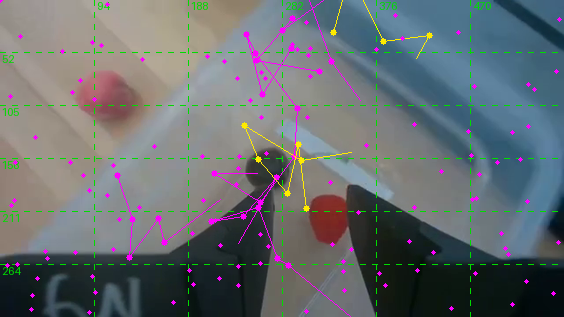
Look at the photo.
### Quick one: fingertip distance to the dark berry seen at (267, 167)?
around 2.5 in

